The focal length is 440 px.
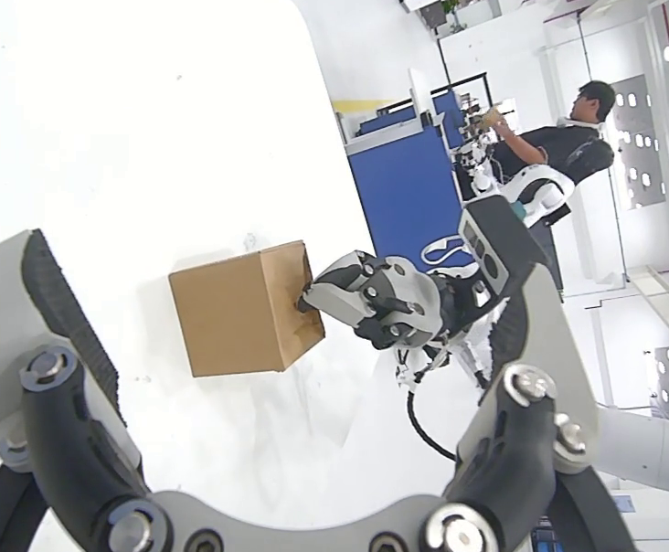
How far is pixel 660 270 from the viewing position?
6668 mm

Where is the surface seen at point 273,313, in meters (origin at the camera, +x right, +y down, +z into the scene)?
(-0.041, 0.026, 0.296)

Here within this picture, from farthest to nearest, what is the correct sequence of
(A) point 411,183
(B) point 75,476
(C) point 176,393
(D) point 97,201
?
1. (A) point 411,183
2. (C) point 176,393
3. (D) point 97,201
4. (B) point 75,476

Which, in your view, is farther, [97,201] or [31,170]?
[97,201]

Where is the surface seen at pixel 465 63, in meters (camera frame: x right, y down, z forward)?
(2.057, -3.319, 6.786)

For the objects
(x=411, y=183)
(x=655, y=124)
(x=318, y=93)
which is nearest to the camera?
(x=318, y=93)

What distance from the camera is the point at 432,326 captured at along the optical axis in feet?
1.181

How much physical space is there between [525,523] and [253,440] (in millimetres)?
340

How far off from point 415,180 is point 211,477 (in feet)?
3.629

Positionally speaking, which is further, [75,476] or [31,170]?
[31,170]

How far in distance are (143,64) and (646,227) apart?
25.616 feet

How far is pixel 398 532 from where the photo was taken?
0.064 metres

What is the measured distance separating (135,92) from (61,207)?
12.6 centimetres

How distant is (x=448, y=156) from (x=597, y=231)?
652.0 centimetres

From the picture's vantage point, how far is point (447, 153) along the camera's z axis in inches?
49.85

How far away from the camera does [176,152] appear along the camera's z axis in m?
0.352

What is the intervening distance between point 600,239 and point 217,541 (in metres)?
7.758

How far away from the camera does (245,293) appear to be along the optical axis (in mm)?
300

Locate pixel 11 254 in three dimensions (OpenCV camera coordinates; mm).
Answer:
(-71, -4, 88)

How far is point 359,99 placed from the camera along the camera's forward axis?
3.799 meters

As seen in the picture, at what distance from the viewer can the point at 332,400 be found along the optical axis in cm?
54.5

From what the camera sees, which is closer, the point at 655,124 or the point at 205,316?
the point at 205,316

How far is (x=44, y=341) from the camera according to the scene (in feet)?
0.253
